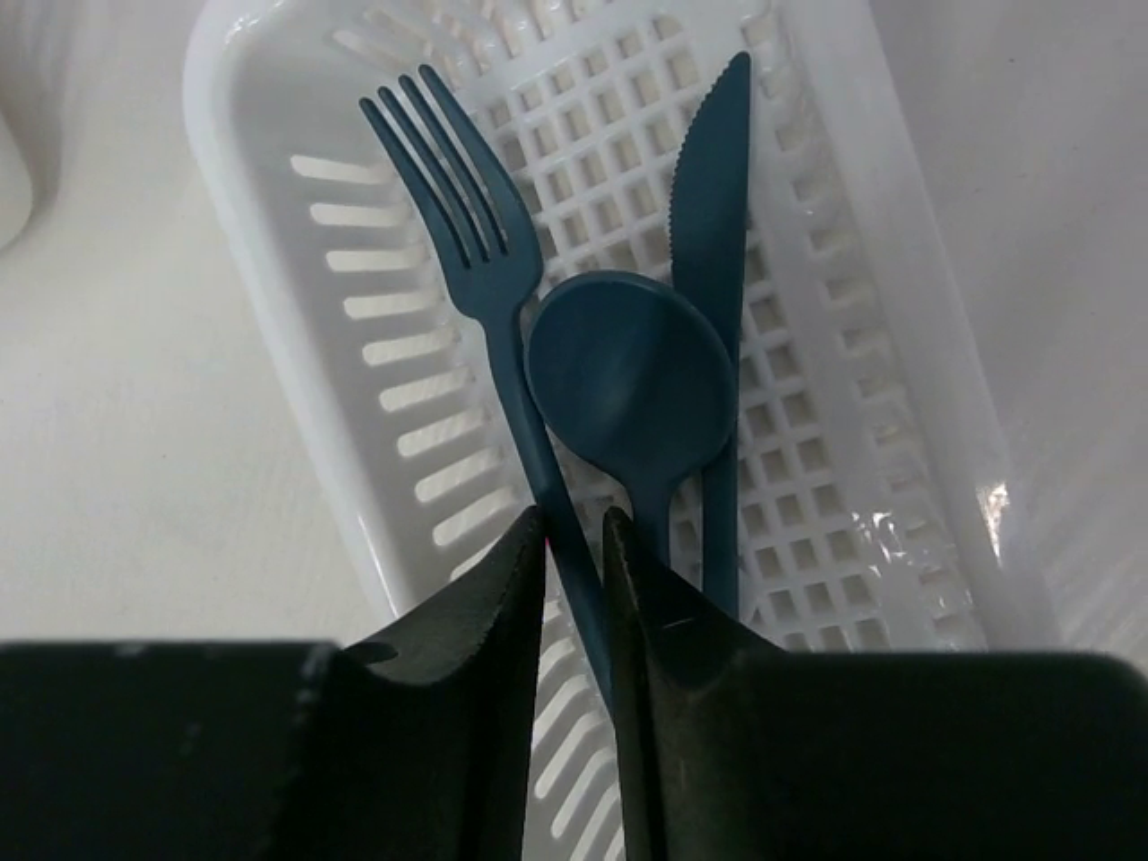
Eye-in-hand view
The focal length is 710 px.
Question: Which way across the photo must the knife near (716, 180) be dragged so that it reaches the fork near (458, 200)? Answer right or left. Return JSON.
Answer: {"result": "left"}

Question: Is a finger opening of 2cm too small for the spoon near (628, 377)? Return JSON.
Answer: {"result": true}

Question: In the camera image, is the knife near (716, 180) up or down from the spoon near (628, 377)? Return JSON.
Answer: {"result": "up"}

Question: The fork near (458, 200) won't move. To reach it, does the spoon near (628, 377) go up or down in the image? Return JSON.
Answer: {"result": "up"}

